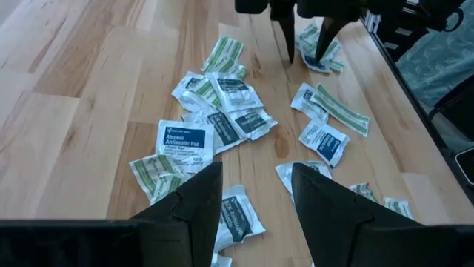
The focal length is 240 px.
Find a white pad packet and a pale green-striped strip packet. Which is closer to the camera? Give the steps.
White pad packet: pixel (185, 138), depth: about 22.4 cm
Pale green-striped strip packet: pixel (354, 121), depth: about 31.3 cm
Comparison: 22.4 < 31.3
Closer to the camera: white pad packet
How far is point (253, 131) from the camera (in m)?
0.251
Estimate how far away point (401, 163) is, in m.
0.297
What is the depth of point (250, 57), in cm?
32.6
